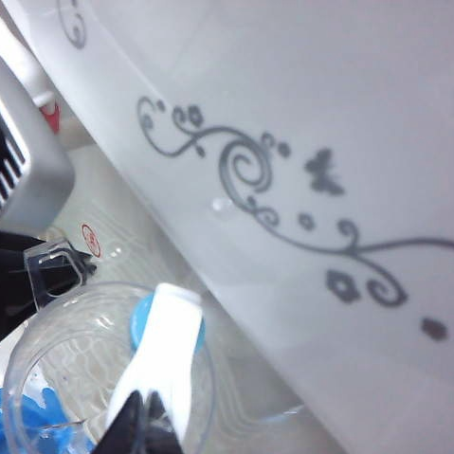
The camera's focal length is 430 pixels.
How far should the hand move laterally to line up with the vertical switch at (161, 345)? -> Approximately 0.3 centimeters to the right.
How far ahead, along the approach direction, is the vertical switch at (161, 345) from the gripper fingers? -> Looks like 2.3 centimeters.
